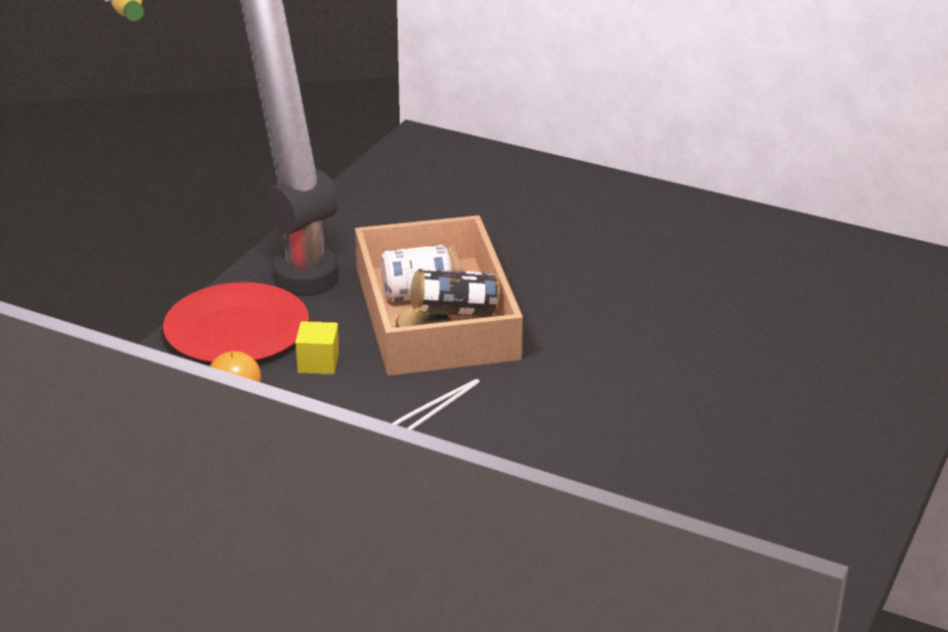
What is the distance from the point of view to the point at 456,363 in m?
2.444

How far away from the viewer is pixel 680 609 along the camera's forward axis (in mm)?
1716

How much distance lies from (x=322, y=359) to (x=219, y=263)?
1.857 m

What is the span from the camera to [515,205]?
9.337ft

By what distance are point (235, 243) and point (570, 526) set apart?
2.697m

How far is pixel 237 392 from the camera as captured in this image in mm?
1859

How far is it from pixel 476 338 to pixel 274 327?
1.055ft

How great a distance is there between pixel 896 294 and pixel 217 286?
1.058 m

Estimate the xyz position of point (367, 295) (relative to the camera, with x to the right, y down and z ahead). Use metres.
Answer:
(-0.163, -0.031, 2.564)

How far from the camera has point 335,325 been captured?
2443 millimetres

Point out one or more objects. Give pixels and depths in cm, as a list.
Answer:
- block [317, 348]: 240.9 cm

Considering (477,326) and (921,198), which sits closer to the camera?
(477,326)

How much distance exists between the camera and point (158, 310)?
4.035 meters

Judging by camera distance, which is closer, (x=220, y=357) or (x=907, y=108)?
(x=220, y=357)

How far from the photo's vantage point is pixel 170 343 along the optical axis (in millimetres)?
2466

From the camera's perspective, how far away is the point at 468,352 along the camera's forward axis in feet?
7.996

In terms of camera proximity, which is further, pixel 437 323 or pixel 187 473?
pixel 437 323

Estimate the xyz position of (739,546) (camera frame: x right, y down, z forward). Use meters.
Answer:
(0.260, 0.226, 1.638)
